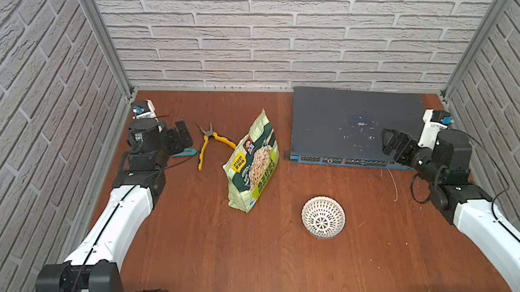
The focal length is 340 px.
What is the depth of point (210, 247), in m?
0.877
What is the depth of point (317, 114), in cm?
112.0
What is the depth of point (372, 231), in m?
0.908
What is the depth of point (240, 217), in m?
0.930
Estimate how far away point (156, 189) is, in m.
0.628
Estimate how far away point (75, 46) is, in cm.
94.4
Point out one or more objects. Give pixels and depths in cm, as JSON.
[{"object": "white lattice breakfast bowl", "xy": [323, 217], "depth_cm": 91.5}]
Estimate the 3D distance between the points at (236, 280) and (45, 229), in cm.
48.6
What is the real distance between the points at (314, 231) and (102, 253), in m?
0.563
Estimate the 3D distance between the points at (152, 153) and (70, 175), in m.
0.418
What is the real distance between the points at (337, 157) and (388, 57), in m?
0.415
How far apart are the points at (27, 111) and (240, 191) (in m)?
0.519
